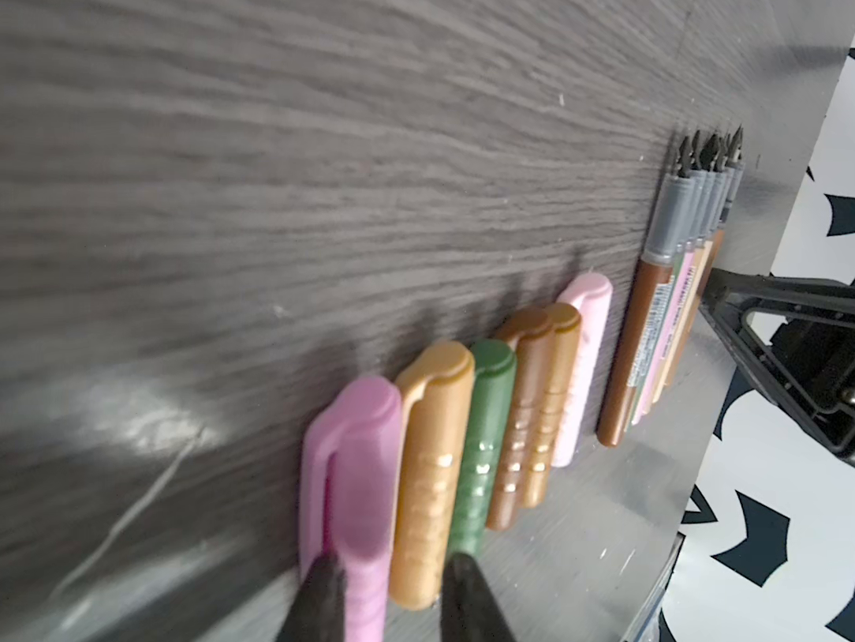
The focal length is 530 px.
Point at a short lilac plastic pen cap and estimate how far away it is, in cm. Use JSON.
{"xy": [352, 440], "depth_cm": 8.7}
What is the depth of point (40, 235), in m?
0.053
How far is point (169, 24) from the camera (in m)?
0.056
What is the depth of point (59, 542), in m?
0.064
